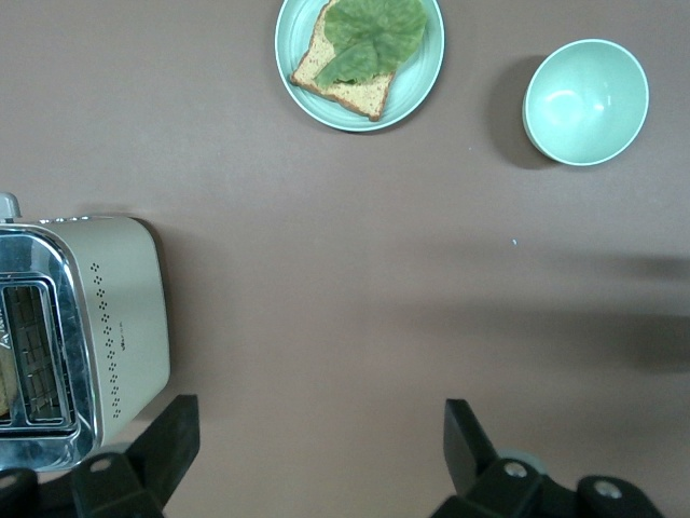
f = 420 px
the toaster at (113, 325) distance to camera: 44 cm
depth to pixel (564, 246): 54 cm
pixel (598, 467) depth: 59 cm
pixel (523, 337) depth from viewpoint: 56 cm
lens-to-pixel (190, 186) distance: 54 cm
